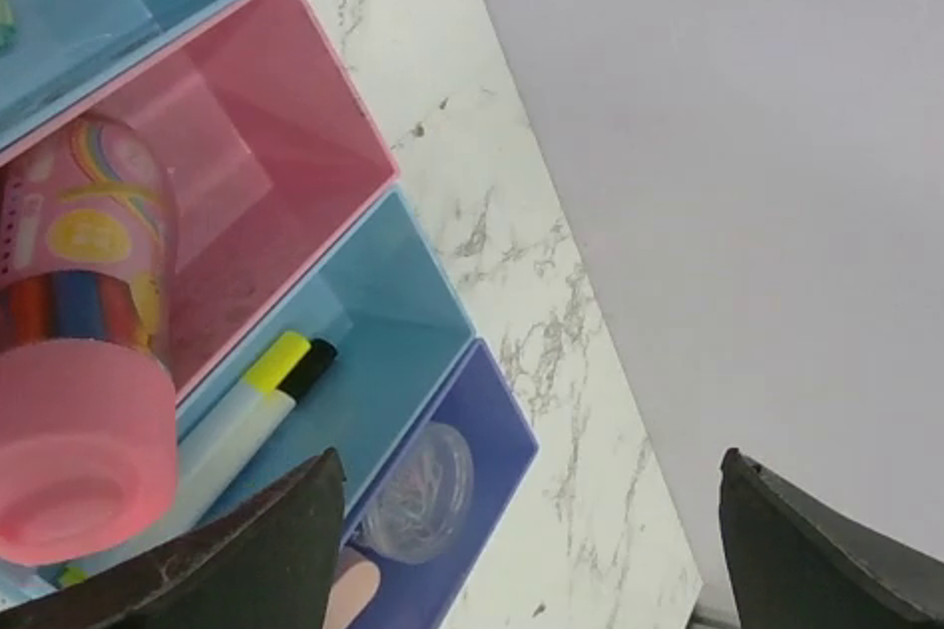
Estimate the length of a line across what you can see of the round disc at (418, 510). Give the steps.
Physical span ≈ 5.9 cm
Endpoints: (387, 558), (464, 442)
Span in pixels = √((464 − 387)² + (558 − 442)²) = 139 px
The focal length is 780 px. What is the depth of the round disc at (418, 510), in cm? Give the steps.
Distance from the camera = focal length × physical span ÷ span in pixels = 780 × 5.9 ÷ 139 = 33.1 cm
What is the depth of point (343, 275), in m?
0.330
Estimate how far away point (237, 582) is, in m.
0.097
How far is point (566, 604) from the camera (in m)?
0.531
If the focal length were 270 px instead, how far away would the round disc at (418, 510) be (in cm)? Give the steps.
Distance from the camera = focal length × physical span ÷ span in pixels = 270 × 5.9 ÷ 139 = 11.5 cm
